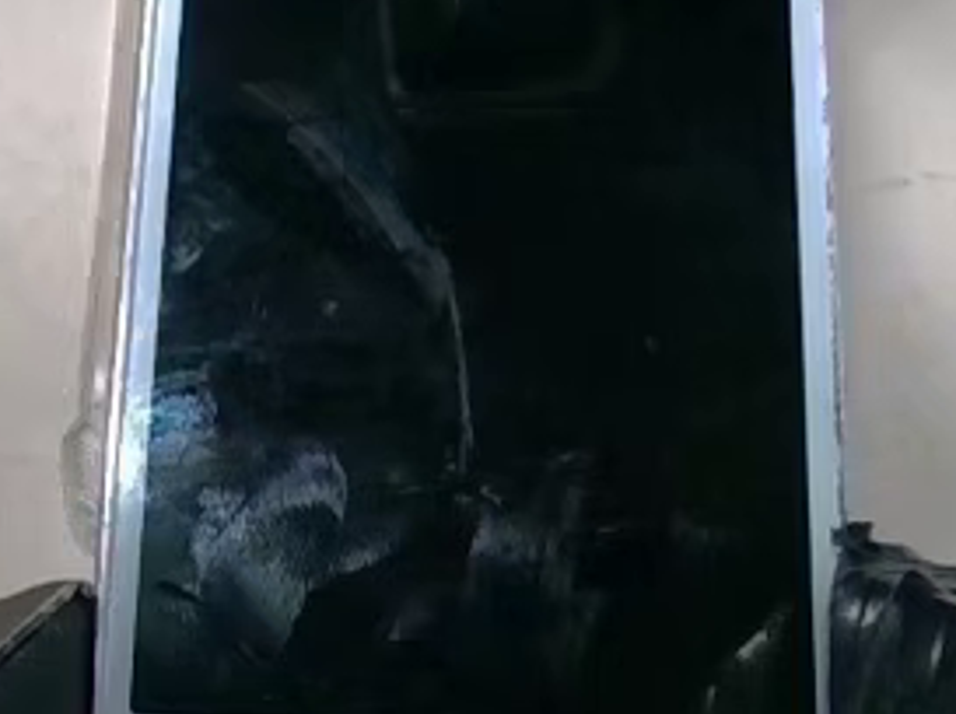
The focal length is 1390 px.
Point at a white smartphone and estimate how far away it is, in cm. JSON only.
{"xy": [470, 502], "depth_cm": 10.0}
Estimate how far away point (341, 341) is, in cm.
10.2
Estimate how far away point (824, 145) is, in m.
0.106
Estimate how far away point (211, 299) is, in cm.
10.3
